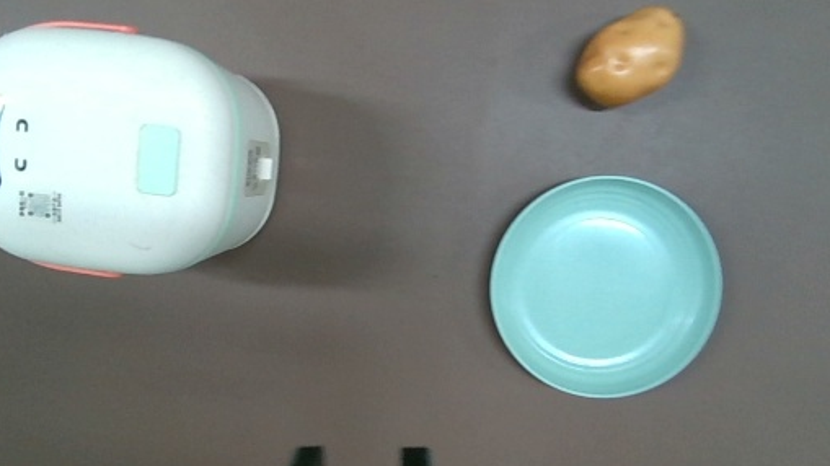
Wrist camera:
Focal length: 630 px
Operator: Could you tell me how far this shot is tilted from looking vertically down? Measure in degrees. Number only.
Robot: 6
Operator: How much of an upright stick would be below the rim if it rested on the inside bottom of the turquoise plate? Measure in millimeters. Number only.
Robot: 16
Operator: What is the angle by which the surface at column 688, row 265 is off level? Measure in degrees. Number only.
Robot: 21
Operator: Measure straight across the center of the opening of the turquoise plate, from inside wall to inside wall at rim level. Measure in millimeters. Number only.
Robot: 185
